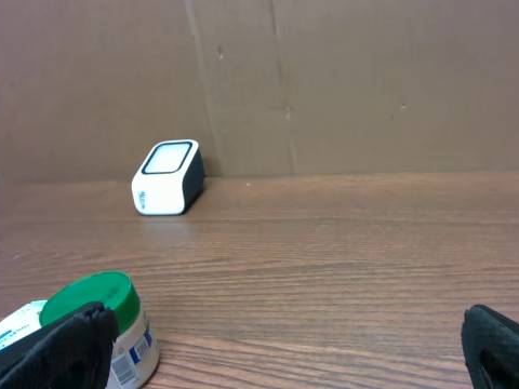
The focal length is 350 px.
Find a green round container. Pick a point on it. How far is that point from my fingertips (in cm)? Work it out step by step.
Where the fingertips would meet: at (294, 321), depth ≈ 9.5 cm
Green round container: at (105, 286), depth ≈ 27.7 cm
Ahead = object depth − fingertip depth = 27.7 − 9.5 = 18.2 cm
Right of the fingertips ≈ -15.1 cm
Down from the fingertips ≈ 4.0 cm
Distance = √(ahead² + right² + down²) = √(18.2² + (-15.1)² + 4.0²) = 24.0 cm
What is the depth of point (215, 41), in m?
0.580
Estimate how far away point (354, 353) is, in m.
0.295
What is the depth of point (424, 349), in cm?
29.0
